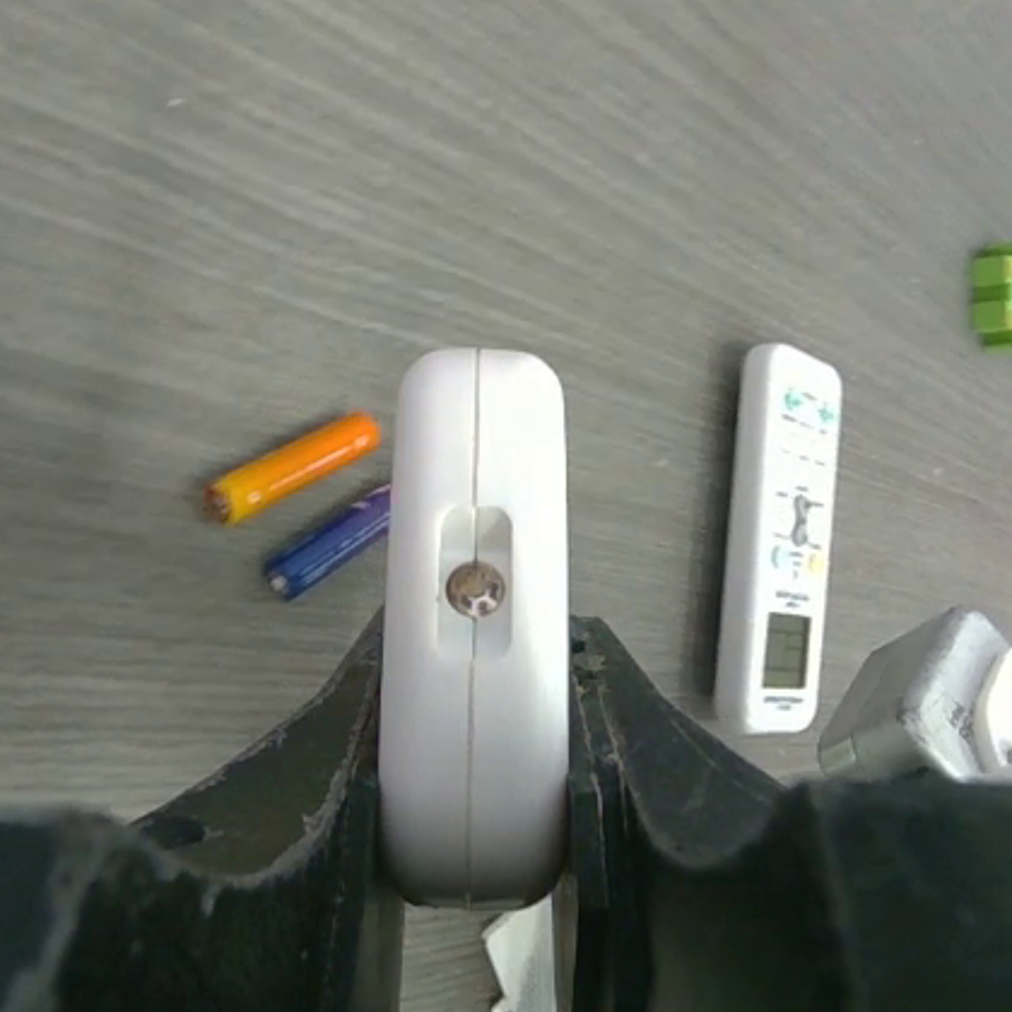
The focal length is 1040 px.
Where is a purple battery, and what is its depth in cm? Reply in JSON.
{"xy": [321, 552], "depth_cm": 23.3}
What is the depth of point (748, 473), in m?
0.35
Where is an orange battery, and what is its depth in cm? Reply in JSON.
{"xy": [249, 490], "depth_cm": 21.9}
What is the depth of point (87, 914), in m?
0.04
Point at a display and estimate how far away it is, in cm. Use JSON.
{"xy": [789, 637], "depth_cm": 35.7}
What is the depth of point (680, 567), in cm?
34.6
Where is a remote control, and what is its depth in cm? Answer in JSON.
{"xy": [789, 413], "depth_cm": 35.4}
